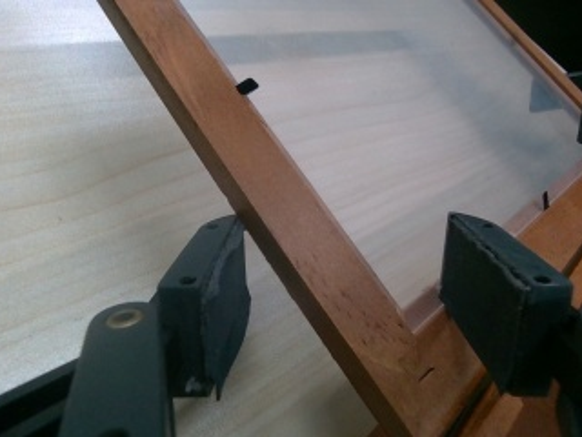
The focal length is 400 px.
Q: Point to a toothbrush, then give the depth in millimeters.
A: I can't answer that: there isn't a toothbrush in the photo.
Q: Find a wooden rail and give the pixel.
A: (302, 226)
